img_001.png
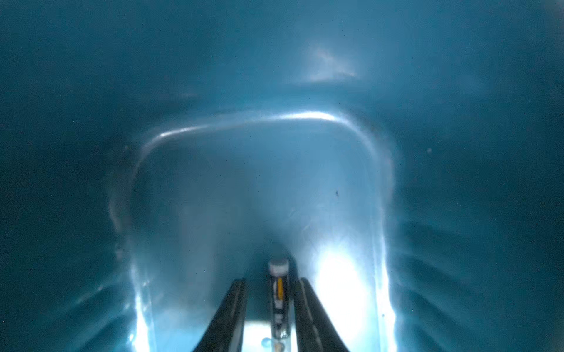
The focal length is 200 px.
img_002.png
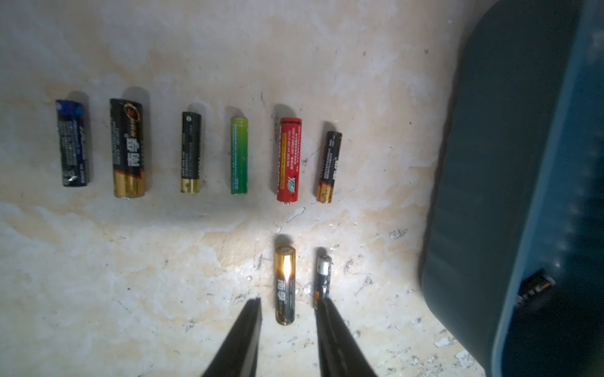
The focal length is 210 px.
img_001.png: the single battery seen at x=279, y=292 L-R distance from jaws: Right: 0.2 cm.
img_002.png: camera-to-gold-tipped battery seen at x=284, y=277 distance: 13.7 cm.
